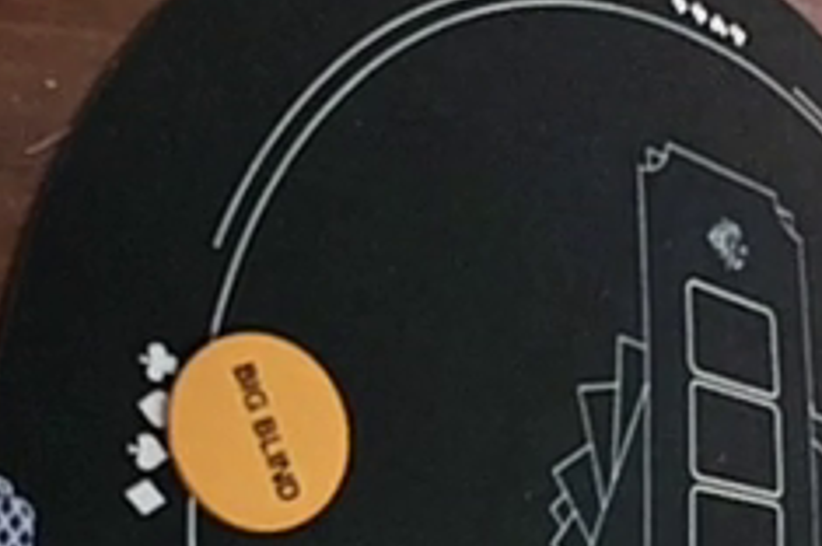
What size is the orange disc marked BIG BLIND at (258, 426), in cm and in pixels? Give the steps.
True size: about 4.9 cm
Endpoints: (258, 334), (258, 530)
Apparent size = 530 - 334 = 196 px
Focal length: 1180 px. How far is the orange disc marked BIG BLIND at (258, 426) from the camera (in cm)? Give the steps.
Depth = focal length * true size / apparent size = 1180 * 4.9 / 196 = 29.5 cm
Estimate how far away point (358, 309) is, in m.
0.31
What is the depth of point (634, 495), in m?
0.35
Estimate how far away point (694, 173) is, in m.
0.40
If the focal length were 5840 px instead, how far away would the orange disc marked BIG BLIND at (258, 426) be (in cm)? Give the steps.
Depth = focal length * true size / apparent size = 5840 * 4.9 / 196 = 146.0 cm
